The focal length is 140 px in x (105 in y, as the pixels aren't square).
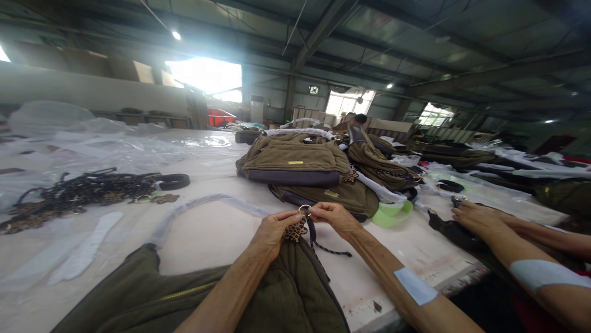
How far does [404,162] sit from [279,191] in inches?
40.61

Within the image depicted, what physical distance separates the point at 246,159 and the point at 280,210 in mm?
240

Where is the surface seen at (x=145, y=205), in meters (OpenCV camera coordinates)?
(-0.410, 0.146, 0.390)

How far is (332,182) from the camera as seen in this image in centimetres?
40.3

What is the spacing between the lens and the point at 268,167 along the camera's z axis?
1.396ft

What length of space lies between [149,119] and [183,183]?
2342mm

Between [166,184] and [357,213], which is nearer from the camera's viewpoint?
[357,213]

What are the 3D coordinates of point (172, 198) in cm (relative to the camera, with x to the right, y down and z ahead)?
(-37.5, 13.4, 43.7)

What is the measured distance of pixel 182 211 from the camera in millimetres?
384

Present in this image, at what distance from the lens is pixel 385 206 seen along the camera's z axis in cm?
45.2

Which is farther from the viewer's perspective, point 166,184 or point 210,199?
point 166,184

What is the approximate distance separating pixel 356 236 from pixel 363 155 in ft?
0.986

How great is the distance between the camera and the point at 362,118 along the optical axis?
82.83 inches

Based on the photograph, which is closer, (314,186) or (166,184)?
(314,186)

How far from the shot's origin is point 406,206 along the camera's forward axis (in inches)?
19.67

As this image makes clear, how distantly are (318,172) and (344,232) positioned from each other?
7.48 inches

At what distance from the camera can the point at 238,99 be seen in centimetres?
682.9

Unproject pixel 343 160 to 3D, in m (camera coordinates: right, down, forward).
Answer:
(0.143, -0.020, 0.436)

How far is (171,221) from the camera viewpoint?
1.119 feet

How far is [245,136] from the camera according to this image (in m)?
1.110

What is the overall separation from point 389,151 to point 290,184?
3.890 feet
